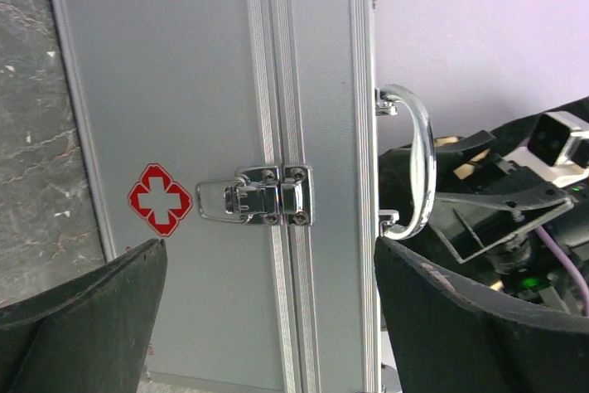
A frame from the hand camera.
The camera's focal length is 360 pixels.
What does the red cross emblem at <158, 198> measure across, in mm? Close to 32 millimeters.
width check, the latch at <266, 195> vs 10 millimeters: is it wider yes
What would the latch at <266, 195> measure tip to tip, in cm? 6.0 centimeters.
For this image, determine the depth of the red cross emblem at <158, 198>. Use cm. It's roughly 19.5 centimeters from the lens.
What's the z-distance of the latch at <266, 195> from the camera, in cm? I'd estimate 17.2 centimeters.
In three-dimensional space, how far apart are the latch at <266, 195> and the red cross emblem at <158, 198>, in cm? About 6.4 centimeters, straight-line.
